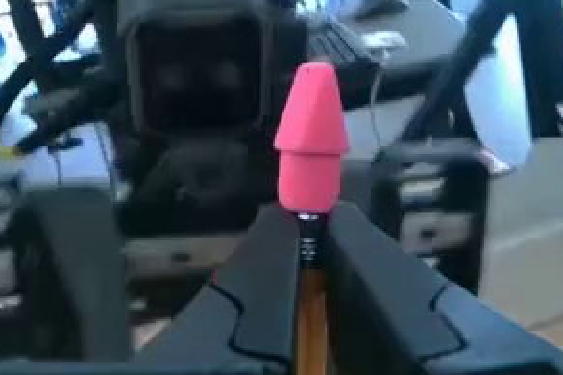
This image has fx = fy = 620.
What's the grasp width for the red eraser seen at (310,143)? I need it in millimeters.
12 mm

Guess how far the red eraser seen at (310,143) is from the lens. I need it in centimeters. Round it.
10 cm

